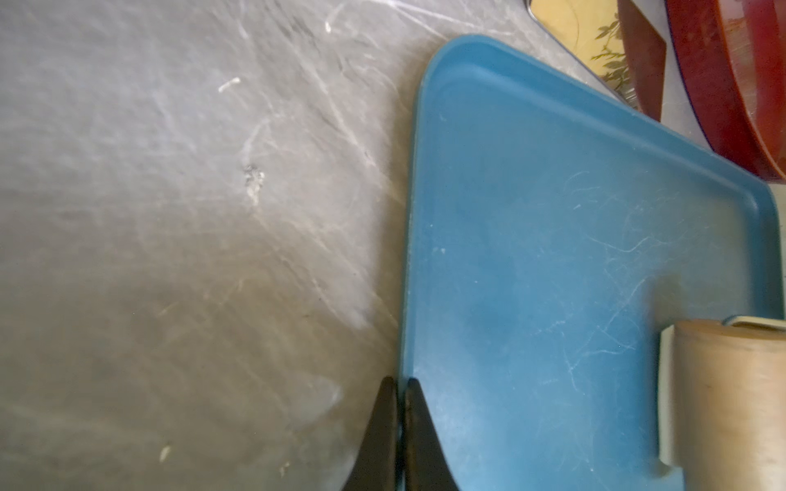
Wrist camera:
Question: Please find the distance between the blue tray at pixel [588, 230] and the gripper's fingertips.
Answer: 0.126 metres

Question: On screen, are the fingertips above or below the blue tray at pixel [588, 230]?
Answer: below

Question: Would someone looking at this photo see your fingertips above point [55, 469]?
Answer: yes

